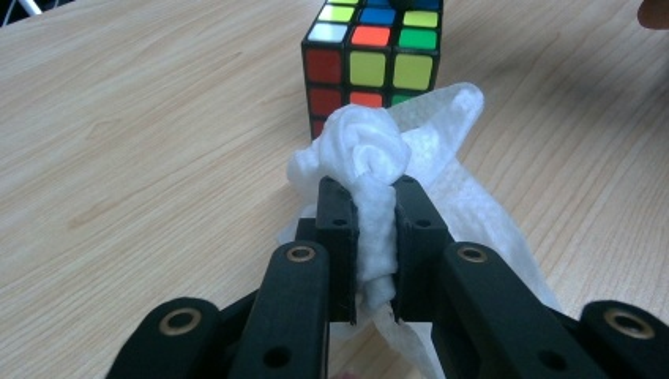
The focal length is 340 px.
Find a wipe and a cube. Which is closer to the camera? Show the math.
Wipe: pixel (371, 149), depth ≈ 10.0 cm
Cube: pixel (371, 60), depth ≈ 14.2 cm
Comparison: 10.0 < 14.2
Closer to the camera: wipe
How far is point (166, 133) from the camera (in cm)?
19.8
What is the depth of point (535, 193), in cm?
16.1
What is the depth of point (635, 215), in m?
0.151
